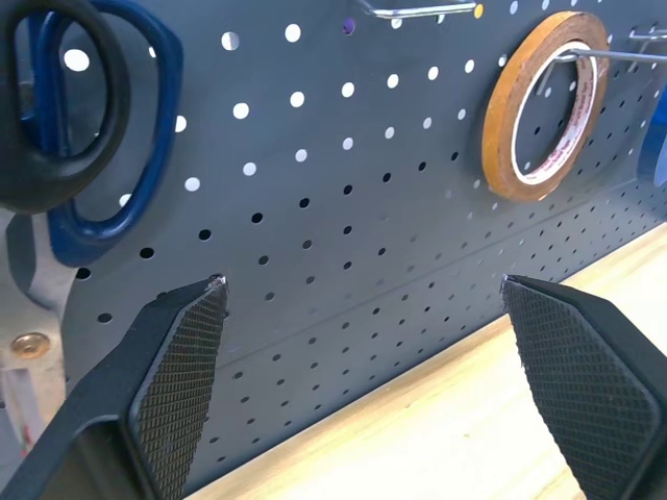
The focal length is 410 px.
- Answer this for the image: the spot at pixel (480, 228) closer to the camera than the spot at pixel (505, 151)? Return a boolean.
- False
- Compare the depth of the spot at pixel (257, 158) and the spot at pixel (337, 233); which is closer to the camera?
- The spot at pixel (257, 158)
- So how far away from us is the spot at pixel (255, 377) in this picture?
- 23.3 cm
- Depth-wise, the spot at pixel (275, 386) or the spot at pixel (222, 254): which comes first?
- The spot at pixel (222, 254)
- How far apart are the spot at pixel (505, 151) and the spot at pixel (222, 254) in real space, point to point?
- 15.7 cm
